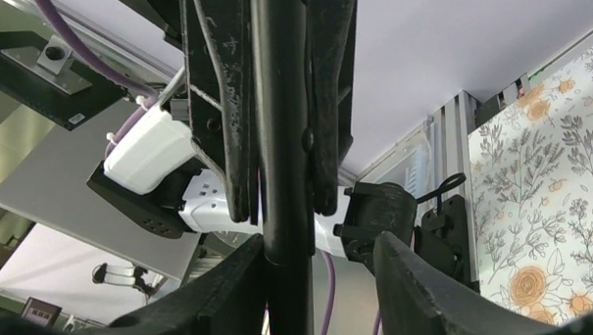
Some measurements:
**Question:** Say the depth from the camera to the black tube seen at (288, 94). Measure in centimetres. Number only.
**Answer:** 10.3

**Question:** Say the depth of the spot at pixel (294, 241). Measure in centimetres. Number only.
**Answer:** 11.1

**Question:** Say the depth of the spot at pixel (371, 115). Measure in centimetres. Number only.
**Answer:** 74.6

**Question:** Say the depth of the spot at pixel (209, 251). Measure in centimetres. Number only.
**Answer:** 237.4

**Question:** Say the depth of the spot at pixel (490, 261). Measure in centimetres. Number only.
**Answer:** 43.3

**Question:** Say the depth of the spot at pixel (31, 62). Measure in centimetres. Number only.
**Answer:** 73.1

